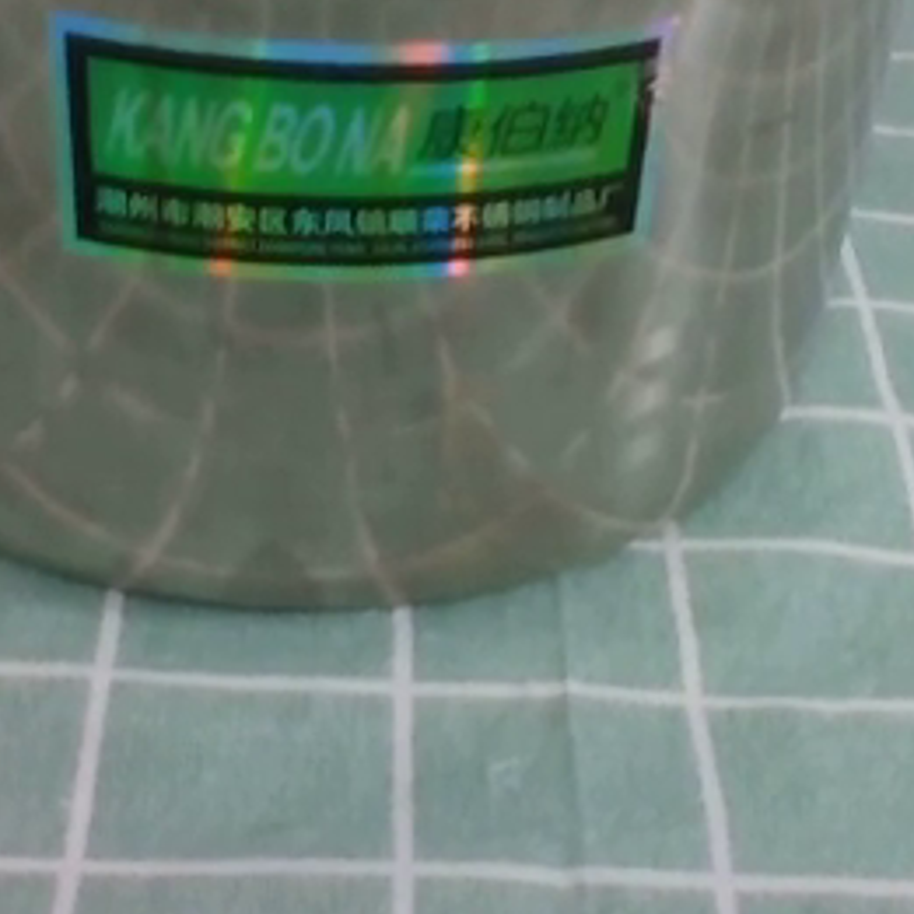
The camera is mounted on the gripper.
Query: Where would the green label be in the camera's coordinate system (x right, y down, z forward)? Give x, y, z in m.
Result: -0.033, -0.053, 0.297
